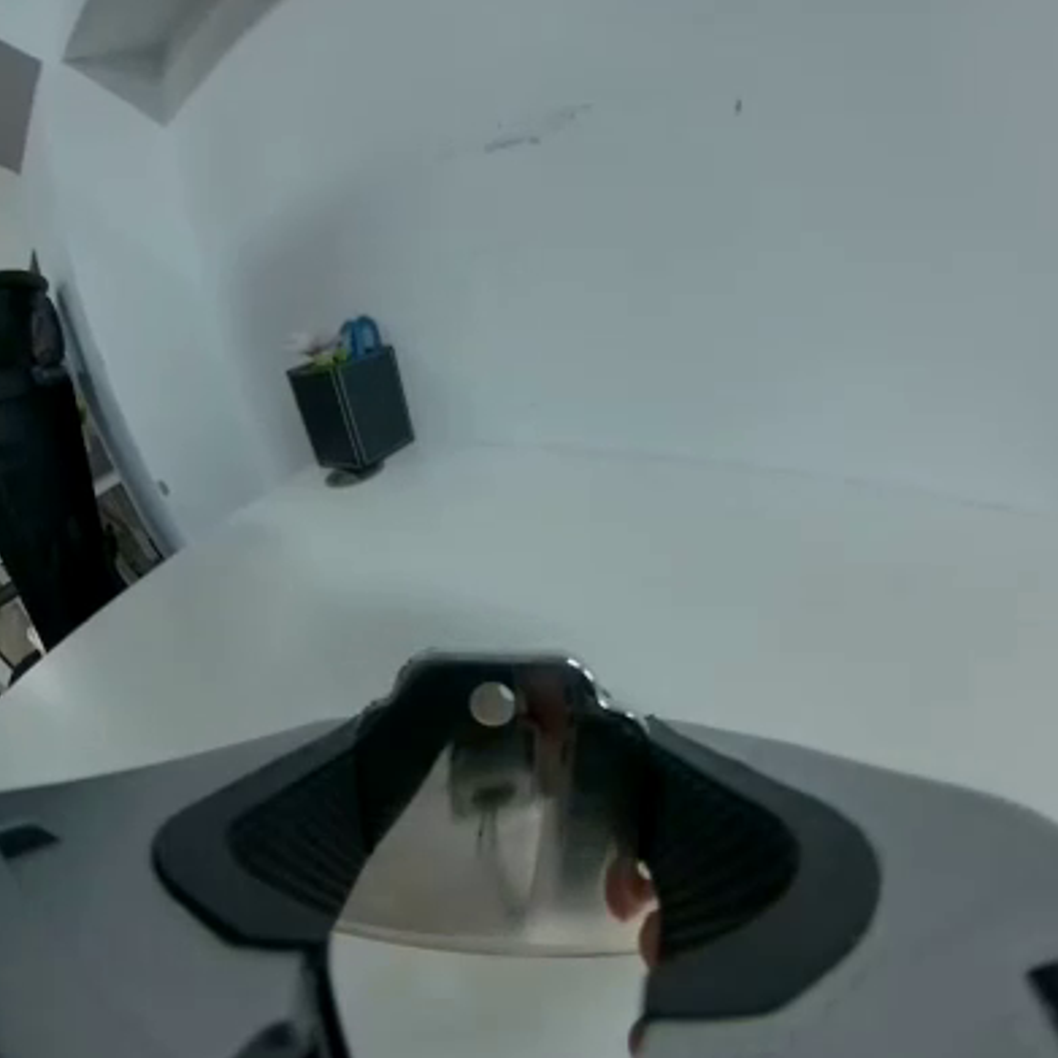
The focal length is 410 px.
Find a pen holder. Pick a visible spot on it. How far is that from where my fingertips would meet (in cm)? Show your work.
Where the fingertips would meet: at (475, 716), depth ≈ 10.7 cm
Pen holder: at (353, 407), depth ≈ 39.4 cm
Forward = object depth - fingertip depth = 39.4 - 10.7 = 28.7 cm
Right of the fingertips ≈ -14.4 cm
Down from the fingertips ≈ -17.2 cm
Total distance = √(forward² + right² + down²) = √(28.7² + (-14.4)² + (-17.2)²) = 36.4 cm
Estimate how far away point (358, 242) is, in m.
0.371
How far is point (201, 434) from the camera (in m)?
0.586
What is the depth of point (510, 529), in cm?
31.1
